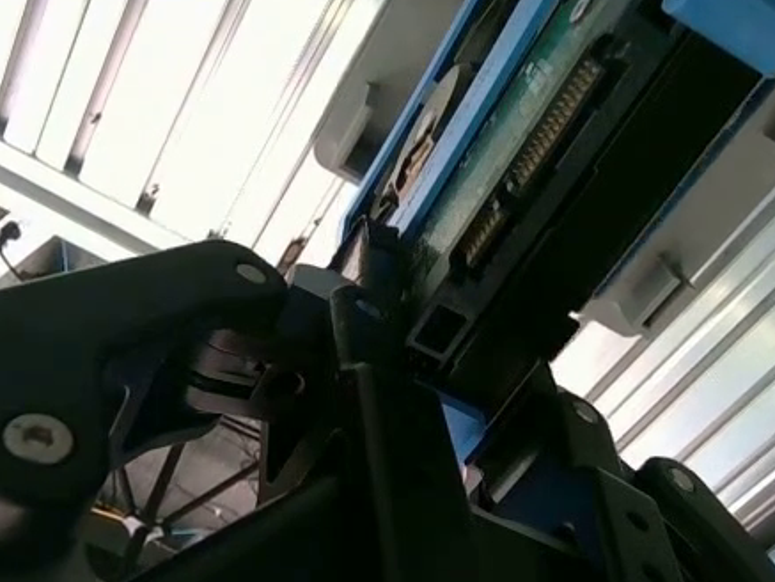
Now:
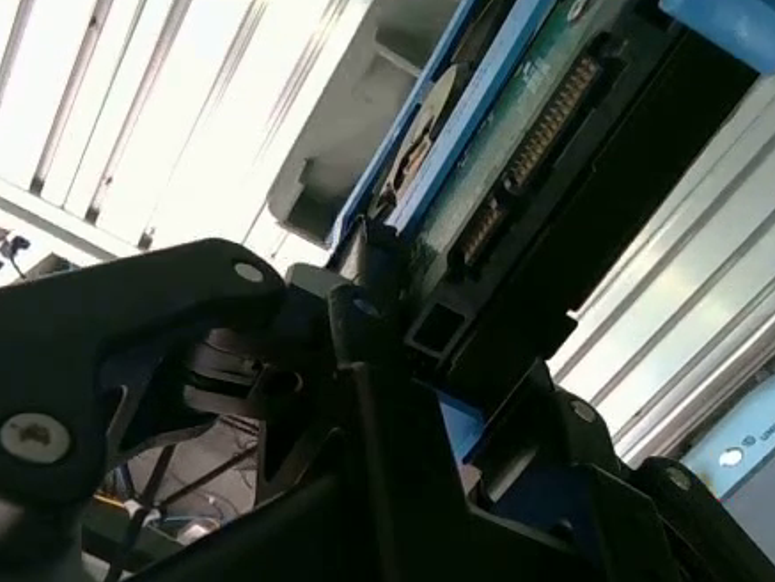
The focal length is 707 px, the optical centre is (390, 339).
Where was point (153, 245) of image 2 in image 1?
[155, 212]
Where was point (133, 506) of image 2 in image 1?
[134, 524]
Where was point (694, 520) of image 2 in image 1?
on the gripper
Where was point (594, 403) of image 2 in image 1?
[723, 418]
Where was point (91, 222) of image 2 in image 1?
[74, 176]
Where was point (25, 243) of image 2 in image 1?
[16, 232]
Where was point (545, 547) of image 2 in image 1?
on the gripper
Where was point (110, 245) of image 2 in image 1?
[98, 209]
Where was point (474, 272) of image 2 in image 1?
moved
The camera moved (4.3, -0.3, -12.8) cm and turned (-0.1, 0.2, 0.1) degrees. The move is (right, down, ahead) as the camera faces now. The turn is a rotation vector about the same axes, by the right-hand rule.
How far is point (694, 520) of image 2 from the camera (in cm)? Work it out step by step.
In image 1: it moves with the camera, so can't triangulate
Depth ≈ 11.1 cm
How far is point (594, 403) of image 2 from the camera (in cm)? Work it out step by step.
In image 1: (723, 418)
Lens distortion: small
Corrected for the turn = (723, 418) rotated by (0.1, -0.2, -0.1) degrees = (720, 416)
Parallax in x = 720 − 594 = 126 px
Pixels from centre = 720 − 390 = 330 px
Depth = (focal length × move right − pixels from centre × move ahead) ÷ parallax = (707 × 4.3 − 330 × (-12.8)) ÷ 126 = (3040.1 − (-4224)) ÷ 126 = 7264.1 ÷ 126 = 57.7 cm
